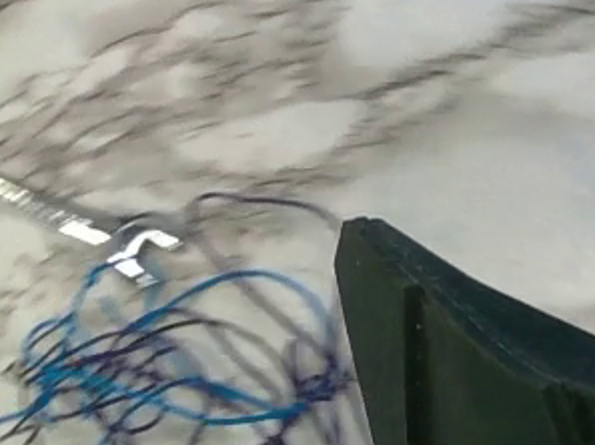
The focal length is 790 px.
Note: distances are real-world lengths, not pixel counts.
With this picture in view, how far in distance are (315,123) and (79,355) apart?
0.429 ft

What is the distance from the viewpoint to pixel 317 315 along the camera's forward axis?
11.48 inches

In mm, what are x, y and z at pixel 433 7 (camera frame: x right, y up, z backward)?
(51, 82, -302)

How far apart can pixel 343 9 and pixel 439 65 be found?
4.5 cm

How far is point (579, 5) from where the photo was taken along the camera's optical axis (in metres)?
0.29

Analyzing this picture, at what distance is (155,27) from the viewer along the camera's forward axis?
331 mm

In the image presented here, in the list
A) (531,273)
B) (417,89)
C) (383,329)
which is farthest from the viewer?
(417,89)

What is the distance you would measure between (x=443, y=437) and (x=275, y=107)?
0.729 feet

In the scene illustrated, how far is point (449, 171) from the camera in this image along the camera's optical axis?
0.951ft

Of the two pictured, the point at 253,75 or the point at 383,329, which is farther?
the point at 253,75

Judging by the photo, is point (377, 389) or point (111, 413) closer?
point (377, 389)

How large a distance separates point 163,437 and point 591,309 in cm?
15.5

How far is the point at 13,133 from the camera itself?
0.34 metres

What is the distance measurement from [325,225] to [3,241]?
0.463ft

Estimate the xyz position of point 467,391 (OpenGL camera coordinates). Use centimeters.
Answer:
(1.8, -1.8, -9.1)

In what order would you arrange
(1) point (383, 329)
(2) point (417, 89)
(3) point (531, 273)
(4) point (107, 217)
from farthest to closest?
1. (4) point (107, 217)
2. (2) point (417, 89)
3. (3) point (531, 273)
4. (1) point (383, 329)

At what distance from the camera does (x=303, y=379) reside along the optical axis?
0.29 meters

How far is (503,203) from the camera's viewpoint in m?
0.28

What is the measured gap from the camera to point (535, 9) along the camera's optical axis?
29.2 centimetres

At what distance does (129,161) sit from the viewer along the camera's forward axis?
0.32 metres

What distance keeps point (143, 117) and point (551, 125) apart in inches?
6.19

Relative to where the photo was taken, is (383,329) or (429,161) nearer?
(383,329)

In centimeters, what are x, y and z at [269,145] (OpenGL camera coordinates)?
(-1.1, 3.0, -30.8)
